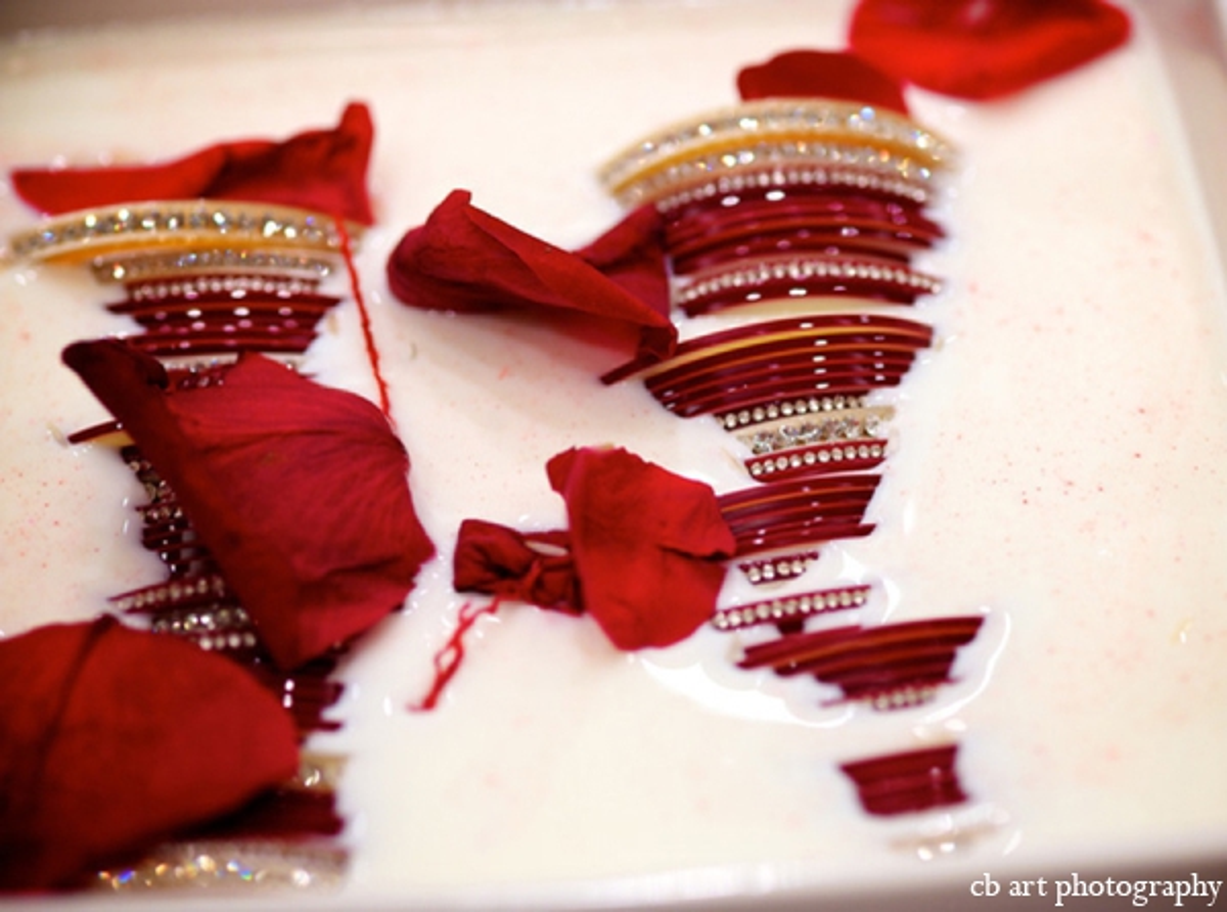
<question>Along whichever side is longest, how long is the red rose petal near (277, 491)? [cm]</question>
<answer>5.2 cm</answer>
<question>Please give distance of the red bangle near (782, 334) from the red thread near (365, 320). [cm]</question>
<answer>6.3 cm</answer>
